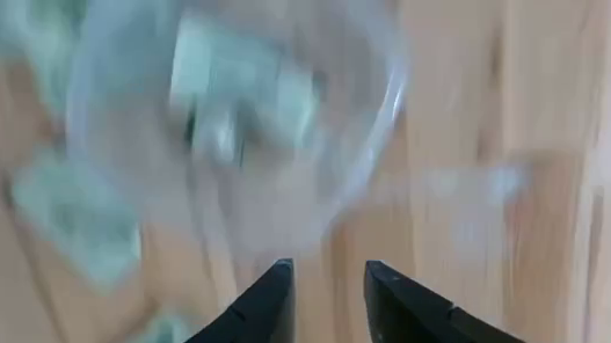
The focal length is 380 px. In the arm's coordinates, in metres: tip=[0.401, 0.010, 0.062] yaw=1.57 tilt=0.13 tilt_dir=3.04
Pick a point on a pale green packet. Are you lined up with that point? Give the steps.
Pale green packet: at (77, 212)
Going straight down, the gripper lands at: (319, 215)
Offset right in the image ≈ -0.108 m
Offset up in the image ≈ 0.004 m
Image right, in the arm's axes = (cos(yaw), sin(yaw)) = (cos(1.57), sin(1.57)) = (0.001, 1.000)
Image up, in the arm's axes = (-sin(yaw), cos(yaw)) = (-1.000, 0.001)
Move = offset right · image right + offset up · image up = -0.108 · (0.001, 1.000) + 0.004 · (-1.000, 0.001) = (-0.004, -0.108) m
Target = tip + move = (0.401, 0.010) + (-0.004, -0.108) = (0.397, -0.098) m
Distance to move = √((-0.004)² + (-0.108)²) = 0.108 m
Lined up (within 0.02 m)? 0.108 ≥ 0.02, so no
